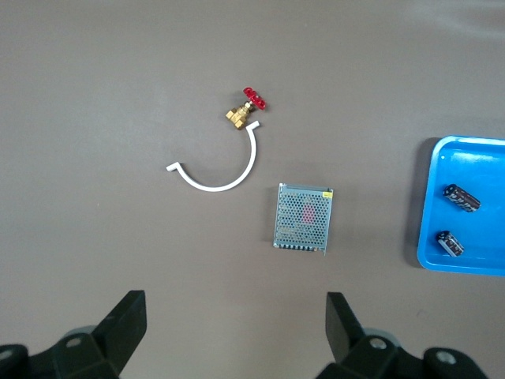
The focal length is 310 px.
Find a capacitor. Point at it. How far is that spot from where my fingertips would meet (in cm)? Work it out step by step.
Where the fingertips would meet: at (235, 308), depth ≈ 16.4 cm
Capacitor: at (453, 193), depth ≈ 58.2 cm
Forward = object depth − fingertip depth = 58.2 − 16.4 = 41.8 cm
Right of the fingertips ≈ 39.1 cm
Down from the fingertips ≈ -6.2 cm
Straight-line distance = √(forward² + right² + down²) = √(41.8² + 39.1² + (-6.2)²) = 57.6 cm
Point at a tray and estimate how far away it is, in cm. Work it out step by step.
Position in the image: (470, 162)
Opposite edges: (460, 271), (471, 138)
Size in the image = √((471 − 460)² + (271 − 138)²) = 133 px
Physical size ≈ 25.8 cm
Distance from the camera = focal length × physical size / size in the image = 310 × 25.8 / 133 = 60.1 cm
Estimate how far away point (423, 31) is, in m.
0.574
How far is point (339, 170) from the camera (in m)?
0.608
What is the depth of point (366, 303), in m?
0.639
